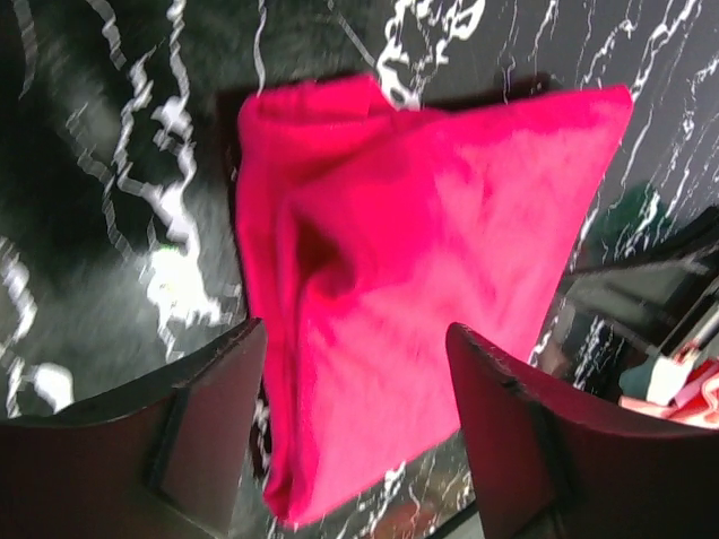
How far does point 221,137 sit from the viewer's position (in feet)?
0.505

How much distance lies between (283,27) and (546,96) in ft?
0.490

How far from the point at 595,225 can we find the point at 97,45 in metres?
0.367

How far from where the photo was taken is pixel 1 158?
0.121 metres

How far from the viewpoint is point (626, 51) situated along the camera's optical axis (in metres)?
0.278

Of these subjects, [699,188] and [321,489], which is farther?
[699,188]

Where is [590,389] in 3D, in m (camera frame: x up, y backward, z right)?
(-0.166, -0.602, 0.320)

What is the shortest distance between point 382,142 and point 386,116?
1.2 cm

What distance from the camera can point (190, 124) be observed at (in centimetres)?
14.6

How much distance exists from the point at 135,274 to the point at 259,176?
0.186 feet

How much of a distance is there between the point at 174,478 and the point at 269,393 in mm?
137

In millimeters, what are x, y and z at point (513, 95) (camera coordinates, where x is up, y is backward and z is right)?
(93, -233, 82)

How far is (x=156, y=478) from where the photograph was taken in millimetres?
70

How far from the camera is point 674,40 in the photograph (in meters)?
0.306

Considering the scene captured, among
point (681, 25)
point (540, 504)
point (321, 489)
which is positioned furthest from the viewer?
point (681, 25)

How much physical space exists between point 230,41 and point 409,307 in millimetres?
122

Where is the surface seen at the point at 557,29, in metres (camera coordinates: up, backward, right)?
(0.126, -0.230, 0.104)

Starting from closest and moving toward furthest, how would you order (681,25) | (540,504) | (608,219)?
(540,504) < (681,25) < (608,219)

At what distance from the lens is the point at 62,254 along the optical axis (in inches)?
5.55

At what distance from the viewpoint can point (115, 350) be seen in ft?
0.547

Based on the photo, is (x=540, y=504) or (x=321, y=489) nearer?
(x=540, y=504)

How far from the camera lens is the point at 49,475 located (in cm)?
5.1

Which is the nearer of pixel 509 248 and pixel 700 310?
pixel 509 248
